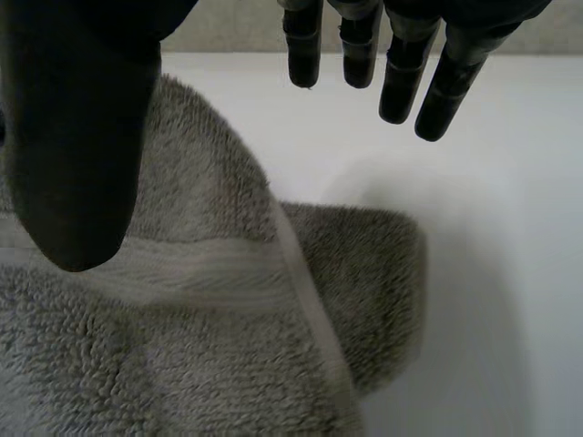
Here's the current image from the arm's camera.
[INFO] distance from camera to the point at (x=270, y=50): 72.3 cm
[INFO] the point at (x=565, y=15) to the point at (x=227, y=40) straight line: 58.5 cm
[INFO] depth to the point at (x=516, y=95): 39.5 cm
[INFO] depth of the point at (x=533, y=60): 49.6 cm
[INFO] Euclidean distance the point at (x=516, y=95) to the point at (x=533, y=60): 15.8 cm
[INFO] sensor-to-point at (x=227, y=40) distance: 75.9 cm
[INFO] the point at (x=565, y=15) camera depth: 48.9 cm
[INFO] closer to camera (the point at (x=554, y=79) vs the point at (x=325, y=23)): the point at (x=554, y=79)
